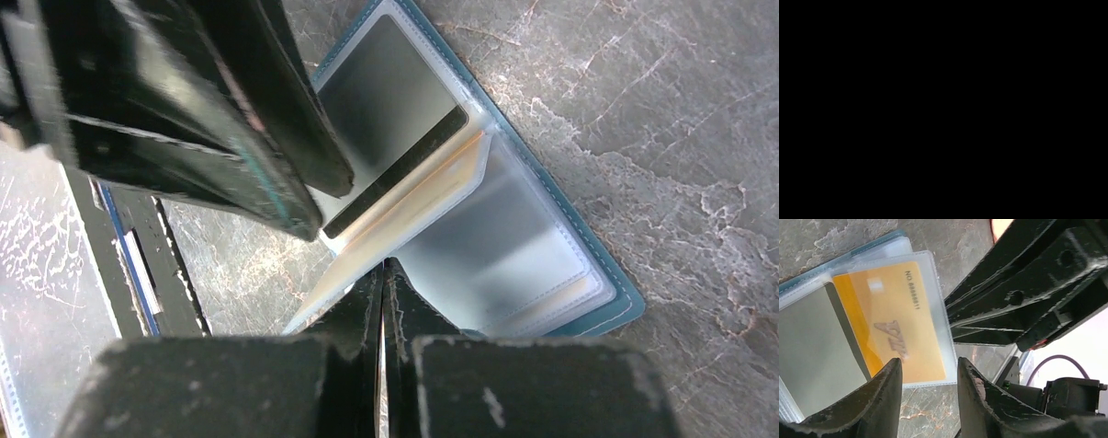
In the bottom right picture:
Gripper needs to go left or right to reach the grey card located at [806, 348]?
left
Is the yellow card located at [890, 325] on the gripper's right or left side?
left
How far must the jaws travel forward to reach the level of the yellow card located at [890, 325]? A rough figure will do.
0.03 m
